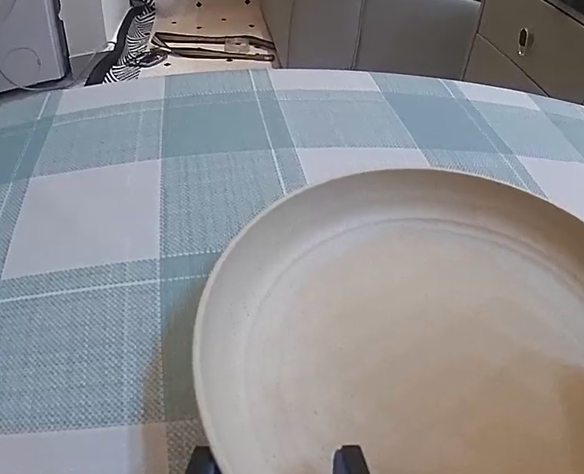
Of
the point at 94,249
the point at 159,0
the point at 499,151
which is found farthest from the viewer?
the point at 159,0

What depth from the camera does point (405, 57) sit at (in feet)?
4.037

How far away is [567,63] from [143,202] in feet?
2.621

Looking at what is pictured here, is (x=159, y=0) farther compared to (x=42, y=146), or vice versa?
(x=159, y=0)

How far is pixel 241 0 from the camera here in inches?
68.75

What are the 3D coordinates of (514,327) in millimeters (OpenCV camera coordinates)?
(93, 34, 175)

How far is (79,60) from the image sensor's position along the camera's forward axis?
130.8cm

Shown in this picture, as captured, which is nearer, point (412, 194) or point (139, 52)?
point (412, 194)

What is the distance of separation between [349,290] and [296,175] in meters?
0.086

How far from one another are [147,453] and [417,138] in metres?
0.236

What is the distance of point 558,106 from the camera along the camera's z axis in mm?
370

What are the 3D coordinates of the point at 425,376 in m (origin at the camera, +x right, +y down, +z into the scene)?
(0.049, 0.049, 0.157)

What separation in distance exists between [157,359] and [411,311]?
0.099m

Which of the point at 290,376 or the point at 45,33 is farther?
the point at 45,33

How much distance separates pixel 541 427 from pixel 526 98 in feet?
1.043

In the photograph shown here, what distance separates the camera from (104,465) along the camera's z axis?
0.128 m

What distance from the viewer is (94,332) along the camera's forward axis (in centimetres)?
16.5

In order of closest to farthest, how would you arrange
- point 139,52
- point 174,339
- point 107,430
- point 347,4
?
point 107,430, point 174,339, point 347,4, point 139,52

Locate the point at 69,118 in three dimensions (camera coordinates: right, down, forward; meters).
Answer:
(-0.146, -0.086, 0.280)

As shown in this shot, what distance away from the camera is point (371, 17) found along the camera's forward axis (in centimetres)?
113.1

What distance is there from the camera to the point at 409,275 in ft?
0.618

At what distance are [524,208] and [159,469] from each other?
0.635ft

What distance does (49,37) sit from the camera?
1186 mm
